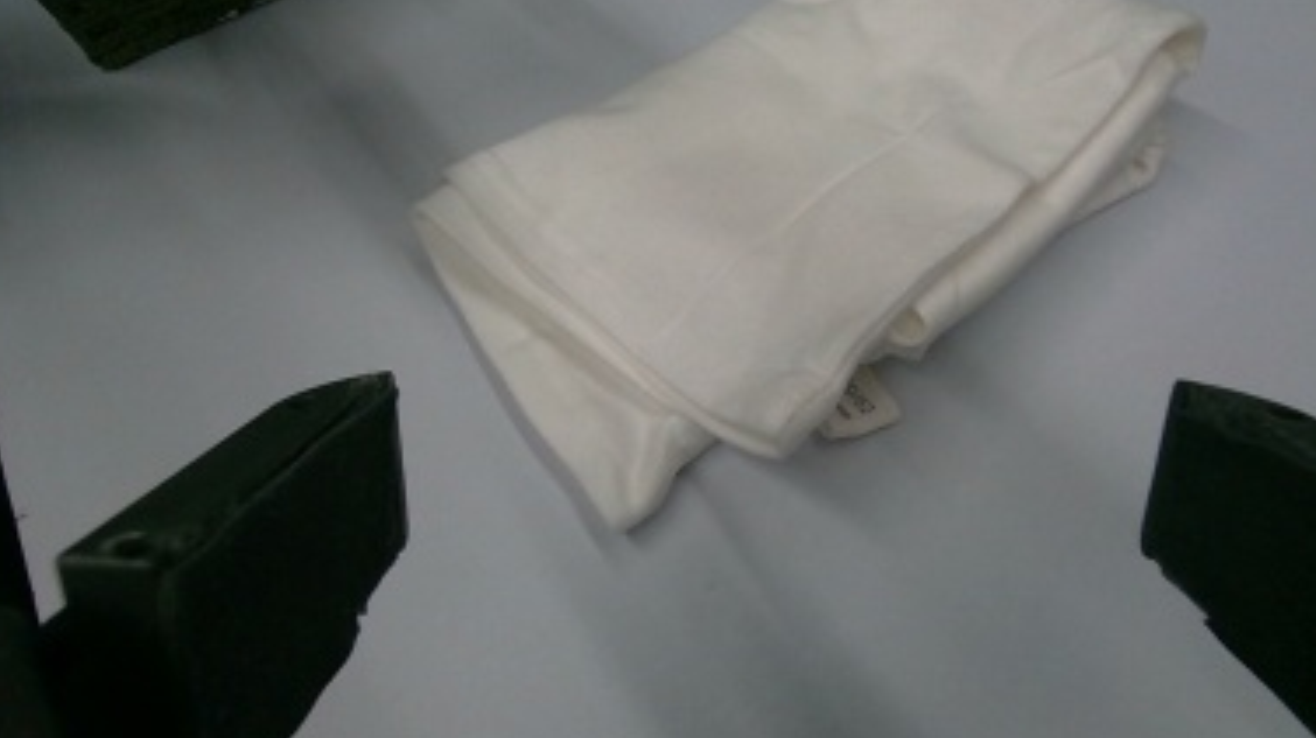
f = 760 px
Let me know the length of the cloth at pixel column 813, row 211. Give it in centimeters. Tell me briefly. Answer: Somewhere around 21.8 centimetres.
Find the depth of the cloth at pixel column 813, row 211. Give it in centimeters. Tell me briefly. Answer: I'd say 20.8 centimetres.
